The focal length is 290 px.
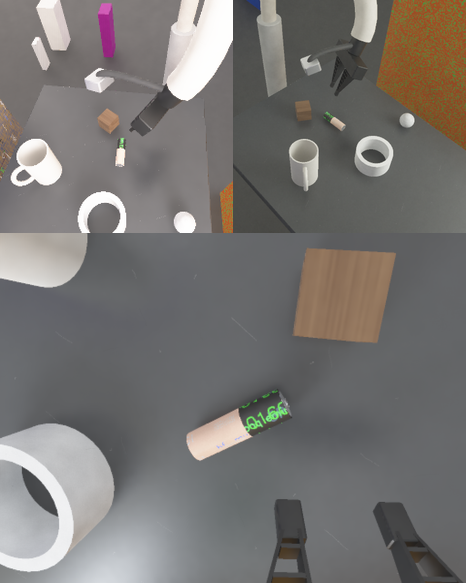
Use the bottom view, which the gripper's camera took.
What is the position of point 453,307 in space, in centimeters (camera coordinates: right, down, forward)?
(12.8, -5.8, 17.0)

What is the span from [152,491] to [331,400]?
0.153 m

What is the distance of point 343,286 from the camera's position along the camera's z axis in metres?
0.141

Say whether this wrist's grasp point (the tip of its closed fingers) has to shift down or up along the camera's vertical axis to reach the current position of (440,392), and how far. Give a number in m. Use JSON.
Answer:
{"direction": "up", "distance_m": 0.051}

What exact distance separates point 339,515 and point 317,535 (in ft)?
0.076

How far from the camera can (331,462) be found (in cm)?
20.3

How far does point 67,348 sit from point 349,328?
195mm

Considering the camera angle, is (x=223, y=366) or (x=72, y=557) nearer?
(x=223, y=366)

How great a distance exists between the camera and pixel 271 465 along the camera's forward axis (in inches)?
8.33

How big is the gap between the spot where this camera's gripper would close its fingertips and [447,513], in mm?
127

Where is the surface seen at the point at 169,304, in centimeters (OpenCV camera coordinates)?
(-4.3, -7.0, 19.8)

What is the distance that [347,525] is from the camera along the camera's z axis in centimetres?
21.2

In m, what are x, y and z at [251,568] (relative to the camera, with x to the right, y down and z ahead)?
(0.015, 0.128, 0.234)

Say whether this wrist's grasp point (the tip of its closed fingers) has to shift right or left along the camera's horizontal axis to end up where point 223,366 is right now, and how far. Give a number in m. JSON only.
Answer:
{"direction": "left", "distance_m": 0.051}

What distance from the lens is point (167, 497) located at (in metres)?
0.233

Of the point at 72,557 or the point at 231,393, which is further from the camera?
the point at 72,557

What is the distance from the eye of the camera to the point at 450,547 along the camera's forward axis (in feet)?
0.664

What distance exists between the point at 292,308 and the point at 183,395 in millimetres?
95

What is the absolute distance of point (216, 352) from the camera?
7.88 inches

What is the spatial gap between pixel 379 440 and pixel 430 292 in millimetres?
93

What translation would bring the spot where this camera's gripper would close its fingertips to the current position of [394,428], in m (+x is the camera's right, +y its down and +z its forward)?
(0.061, -0.028, 0.066)

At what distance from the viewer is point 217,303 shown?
0.632ft

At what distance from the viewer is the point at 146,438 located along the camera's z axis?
0.224 m

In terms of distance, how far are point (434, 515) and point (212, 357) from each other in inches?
7.31

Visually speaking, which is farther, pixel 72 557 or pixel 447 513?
pixel 72 557
